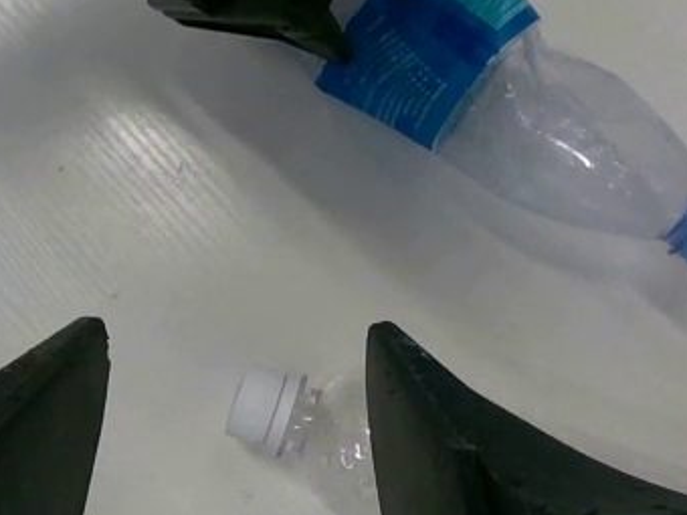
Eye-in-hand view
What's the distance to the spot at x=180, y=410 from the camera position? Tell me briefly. From where the picture was taken, the spot at x=180, y=410 is about 326 mm away.
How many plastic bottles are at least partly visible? Two bottles
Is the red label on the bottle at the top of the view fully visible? The label on that bottle is blue rather than red, and it is not fully visible.
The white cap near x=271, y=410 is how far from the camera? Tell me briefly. The white cap near x=271, y=410 sits 287 mm from the camera.
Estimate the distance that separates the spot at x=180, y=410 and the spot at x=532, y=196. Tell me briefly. A string stretched from the spot at x=180, y=410 to the spot at x=532, y=196 would measure 170 mm.
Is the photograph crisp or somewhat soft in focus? Somewhat soft and slightly blurry
